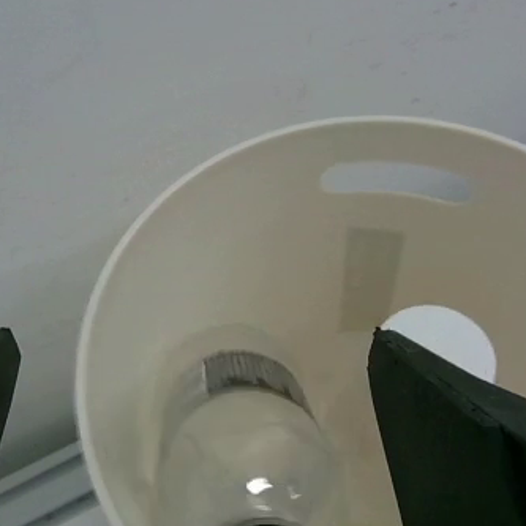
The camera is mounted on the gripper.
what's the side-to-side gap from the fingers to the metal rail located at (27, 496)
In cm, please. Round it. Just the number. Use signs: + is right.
-12
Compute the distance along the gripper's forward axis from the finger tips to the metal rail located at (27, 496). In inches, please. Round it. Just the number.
3
